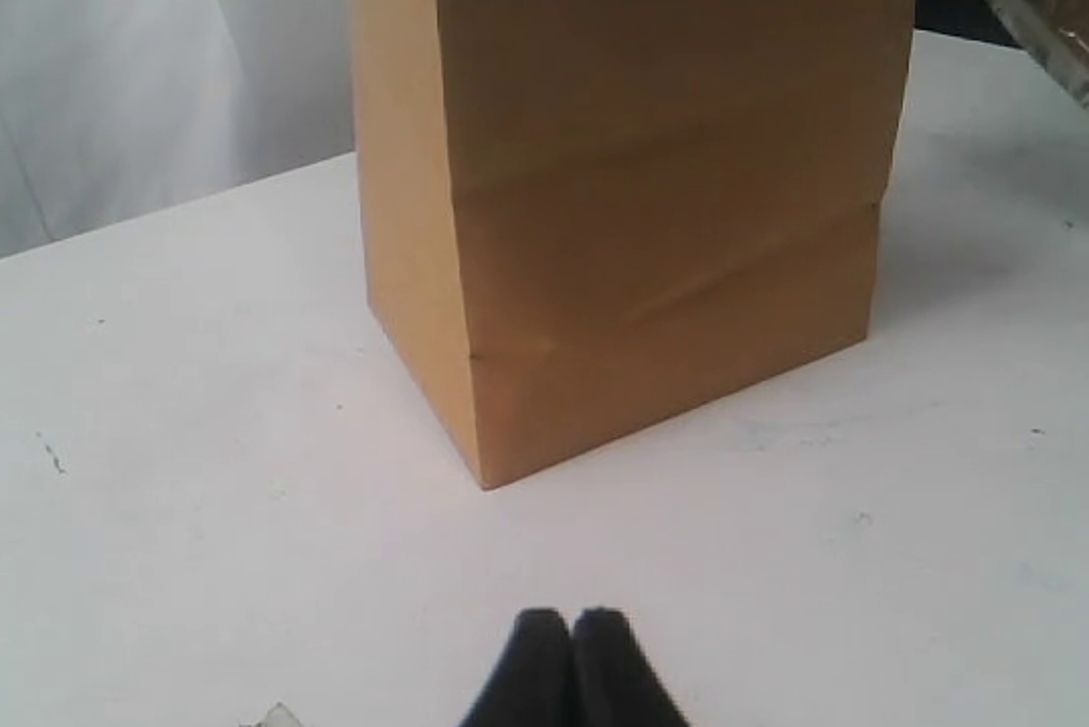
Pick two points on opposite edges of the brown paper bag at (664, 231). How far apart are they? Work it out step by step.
Actual size ~ 24.0 cm
Edges: (365, 231), (877, 231)
Apparent size = 877 - 365 = 512 px
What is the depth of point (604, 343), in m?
0.397
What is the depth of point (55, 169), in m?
0.738
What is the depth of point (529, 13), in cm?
30.7
